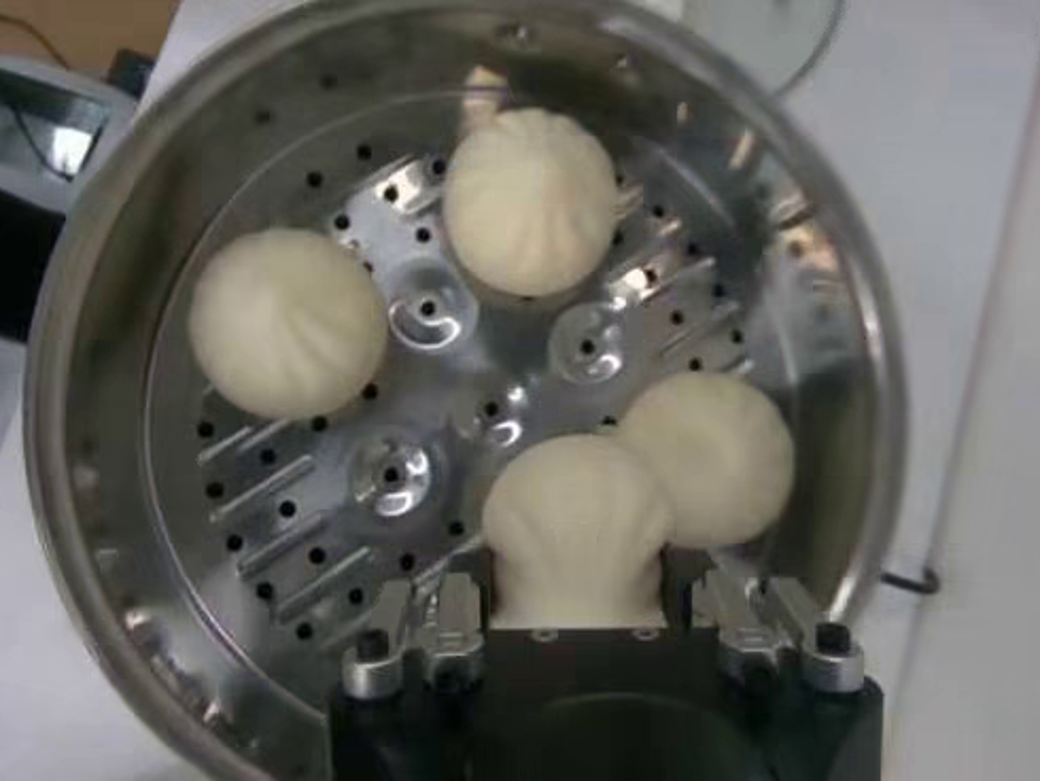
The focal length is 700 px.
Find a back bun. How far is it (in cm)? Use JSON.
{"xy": [716, 455], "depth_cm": 27.0}
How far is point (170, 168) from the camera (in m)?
0.24
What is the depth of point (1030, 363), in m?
0.49
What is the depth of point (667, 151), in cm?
30.8
